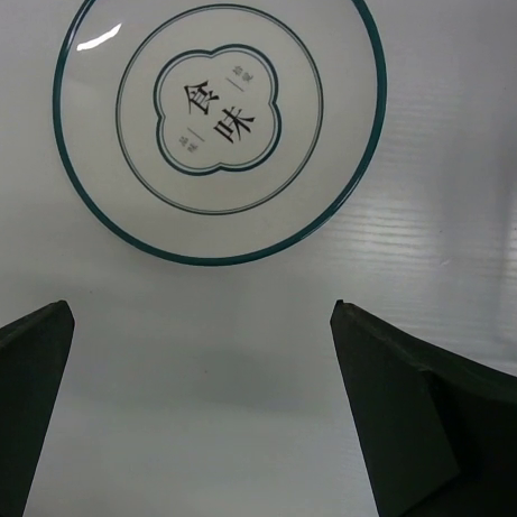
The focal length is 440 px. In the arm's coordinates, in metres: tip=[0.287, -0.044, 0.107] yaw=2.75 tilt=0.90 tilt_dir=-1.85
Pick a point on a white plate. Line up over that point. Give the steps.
White plate: pixel (219, 113)
Spot straight below the gripper: (231, 294)
Gap right in the picture ≈ -0.006 m
Gap up in the picture ≈ 0.101 m
Picture right, in the arm's axes = (cos(yaw), sin(yaw)) = (cos(2.75), sin(2.75)) = (-0.924, 0.382)
Picture up, in the arm's axes = (-sin(yaw), cos(yaw)) = (-0.382, -0.924)
Move = gap right · picture right + gap up · picture up = -0.006 · (-0.924, 0.382) + 0.101 · (-0.382, -0.924) = (-0.033, -0.096) m
Goal = tip + move = (0.287, -0.044) + (-0.033, -0.096) = (0.254, -0.140) m
Length of the move = √((-0.033)² + (-0.096)²) = 0.102 m
Lined up already (within 0.02 m)? 0.102 ≥ 0.02, so no
